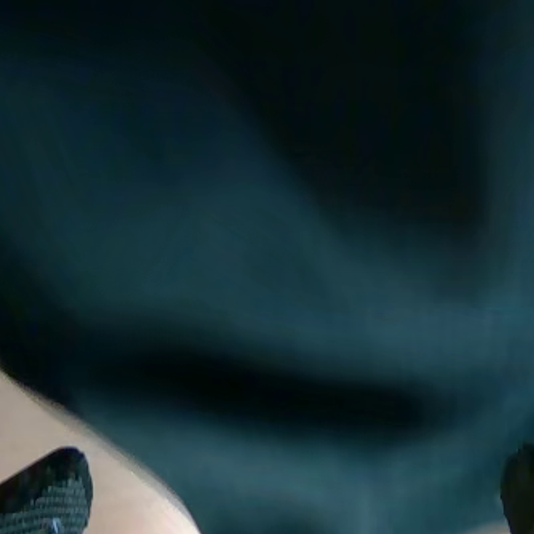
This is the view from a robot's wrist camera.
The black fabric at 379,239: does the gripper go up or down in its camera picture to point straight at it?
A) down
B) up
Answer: B) up
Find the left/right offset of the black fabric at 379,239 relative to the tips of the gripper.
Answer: right by 1.8 centimetres
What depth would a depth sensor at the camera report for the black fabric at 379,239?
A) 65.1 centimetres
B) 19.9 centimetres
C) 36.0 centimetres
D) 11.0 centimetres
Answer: D) 11.0 centimetres
